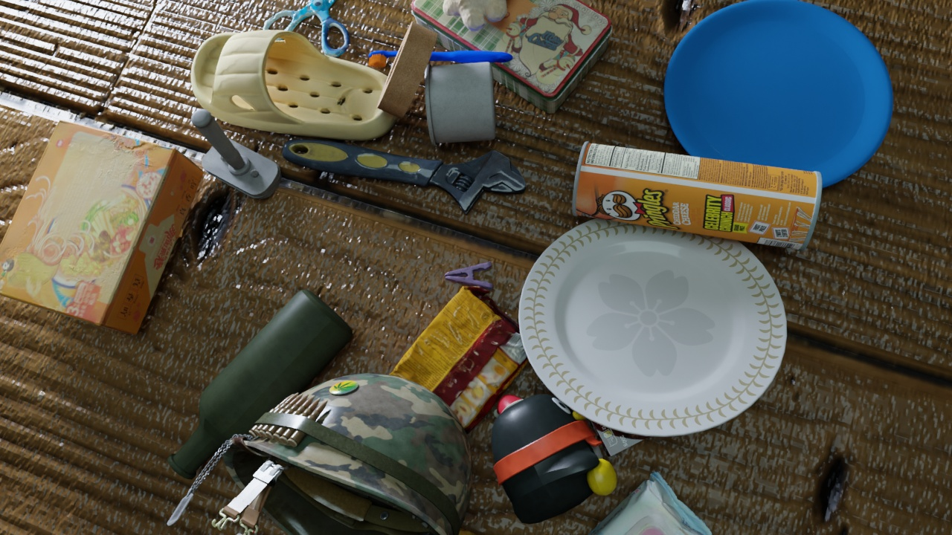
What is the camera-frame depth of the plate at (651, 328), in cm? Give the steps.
Edges: (518, 323), (786, 323)
Real size parallel to the image plane ≈ 25.4 cm
Size in pixels = 786 − 518 = 268 px
Focal length ≈ 680 px
Distance = focal length × real size / size in pixels = 680 × 25.4 / 268 = 64.4 cm
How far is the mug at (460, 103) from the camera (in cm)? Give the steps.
Edges: (460, 63), (460, 142)
Real size parallel to the image plane ≈ 8.4 cm
Size in pixels = 142 − 63 = 79 px
Distance = focal length × real size / size in pixels = 680 × 8.4 / 79 = 72.3 cm
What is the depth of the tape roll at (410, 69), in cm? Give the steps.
Edges: (426, 28), (390, 114)
Real size parallel to the image plane ≈ 9.6 cm
Size in pixels = √((426 − 390)² + (114 − 28)²) = 93 px
Distance = focal length × real size / size in pixels = 680 × 9.6 / 93 = 70.2 cm
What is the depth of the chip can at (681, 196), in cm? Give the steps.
Edges: (574, 177), (818, 213)
Real size parallel to the image plane ≈ 23.7 cm
Size in pixels = √((818 − 574)² + (213 − 177)²) = 247 px
Distance = focal length × real size / size in pixels = 680 × 23.7 / 247 = 65.2 cm
